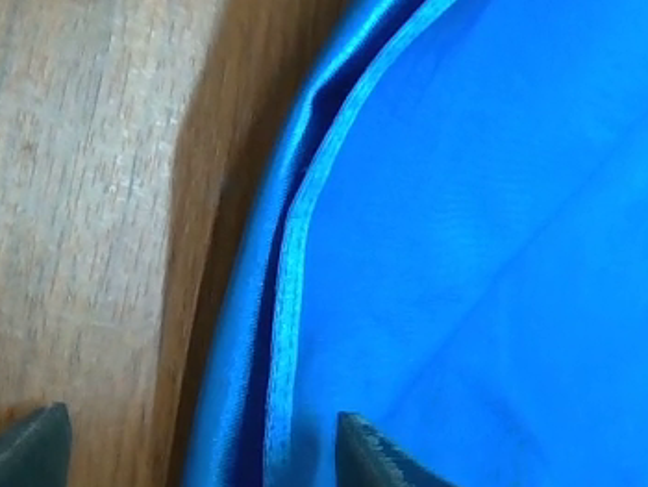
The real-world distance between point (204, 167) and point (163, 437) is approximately 6.3 centimetres.
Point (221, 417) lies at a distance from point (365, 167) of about 7.4 centimetres.
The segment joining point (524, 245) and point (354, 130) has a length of 7.3 centimetres.
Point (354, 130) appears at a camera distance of 18.3 centimetres.
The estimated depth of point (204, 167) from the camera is 16.7 centimetres.
